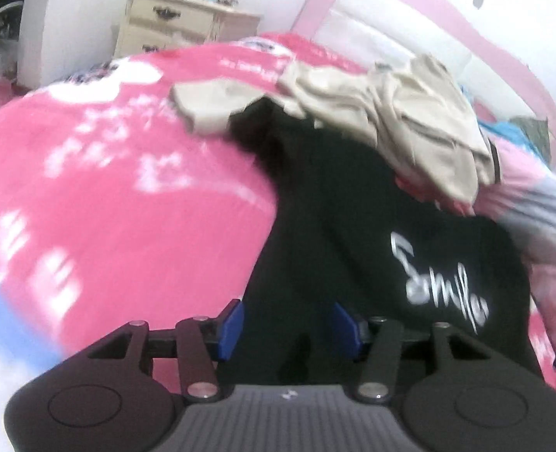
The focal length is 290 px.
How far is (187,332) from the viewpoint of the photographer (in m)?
0.090

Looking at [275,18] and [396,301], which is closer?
[396,301]

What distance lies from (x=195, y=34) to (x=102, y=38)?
63.8cm

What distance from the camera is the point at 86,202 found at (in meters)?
0.182

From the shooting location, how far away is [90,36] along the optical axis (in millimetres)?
970

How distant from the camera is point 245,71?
50.2 cm

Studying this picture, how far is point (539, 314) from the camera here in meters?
0.363

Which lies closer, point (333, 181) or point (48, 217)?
point (48, 217)

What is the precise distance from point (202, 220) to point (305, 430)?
0.622 ft

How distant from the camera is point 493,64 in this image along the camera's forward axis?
2.896ft

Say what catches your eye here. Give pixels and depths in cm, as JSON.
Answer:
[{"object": "bed", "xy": [112, 206], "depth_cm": 19.1}]

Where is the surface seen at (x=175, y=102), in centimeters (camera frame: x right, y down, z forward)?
(-12.5, -15.0, 31.7)

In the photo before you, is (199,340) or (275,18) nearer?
(199,340)

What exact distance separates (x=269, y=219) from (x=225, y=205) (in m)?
0.039

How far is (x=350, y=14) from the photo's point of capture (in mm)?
974

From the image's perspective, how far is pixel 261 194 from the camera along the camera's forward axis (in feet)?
0.887

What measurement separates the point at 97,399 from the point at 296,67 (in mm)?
679

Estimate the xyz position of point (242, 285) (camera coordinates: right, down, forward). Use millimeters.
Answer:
(-24, 41, 196)
